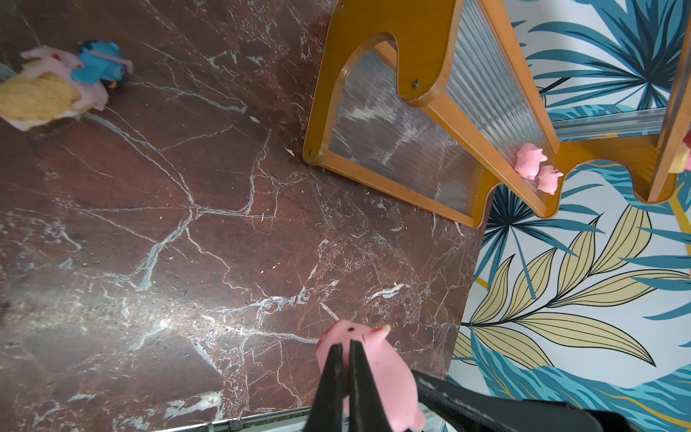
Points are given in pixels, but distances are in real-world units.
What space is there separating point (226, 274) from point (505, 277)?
72.1 centimetres

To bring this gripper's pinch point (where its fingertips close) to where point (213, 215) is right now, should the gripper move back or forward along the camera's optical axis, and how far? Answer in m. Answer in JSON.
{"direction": "forward", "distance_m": 0.150}

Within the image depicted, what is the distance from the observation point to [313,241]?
32.7 centimetres

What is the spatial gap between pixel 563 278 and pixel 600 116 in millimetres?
402

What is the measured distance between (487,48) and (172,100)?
314mm

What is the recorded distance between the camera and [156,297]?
22.2 cm

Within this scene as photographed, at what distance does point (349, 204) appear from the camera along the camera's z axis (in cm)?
36.1

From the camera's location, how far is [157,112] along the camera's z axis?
8.18 inches

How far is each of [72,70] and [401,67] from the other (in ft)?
0.73

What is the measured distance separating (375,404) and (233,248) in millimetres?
236

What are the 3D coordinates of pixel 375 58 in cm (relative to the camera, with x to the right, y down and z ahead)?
(4.6, -21.7, 35.6)

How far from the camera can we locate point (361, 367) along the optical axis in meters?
0.08

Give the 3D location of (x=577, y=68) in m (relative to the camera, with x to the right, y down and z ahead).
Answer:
(0.515, -0.304, 0.533)

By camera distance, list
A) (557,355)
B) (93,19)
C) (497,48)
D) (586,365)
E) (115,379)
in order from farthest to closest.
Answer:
(557,355), (586,365), (497,48), (115,379), (93,19)

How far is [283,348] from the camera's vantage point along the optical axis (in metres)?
0.32

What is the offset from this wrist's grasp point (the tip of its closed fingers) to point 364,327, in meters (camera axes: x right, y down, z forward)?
(0.008, -0.004, 0.012)

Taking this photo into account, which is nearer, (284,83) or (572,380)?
(284,83)

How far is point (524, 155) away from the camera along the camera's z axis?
1.121 feet

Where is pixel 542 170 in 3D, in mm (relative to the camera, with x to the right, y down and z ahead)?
(353, -75, 431)

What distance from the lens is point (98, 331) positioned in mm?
199

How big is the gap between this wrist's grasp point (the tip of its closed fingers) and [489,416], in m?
0.07

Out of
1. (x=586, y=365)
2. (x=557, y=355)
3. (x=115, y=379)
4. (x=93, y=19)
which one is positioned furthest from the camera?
(x=557, y=355)

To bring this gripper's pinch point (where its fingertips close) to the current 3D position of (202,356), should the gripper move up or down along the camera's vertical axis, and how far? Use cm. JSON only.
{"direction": "down", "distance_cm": 8.8}

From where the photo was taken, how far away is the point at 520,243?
2.227ft

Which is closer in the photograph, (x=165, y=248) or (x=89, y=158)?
(x=89, y=158)

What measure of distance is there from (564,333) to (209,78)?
0.81m

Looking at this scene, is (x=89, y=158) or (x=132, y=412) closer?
(x=89, y=158)
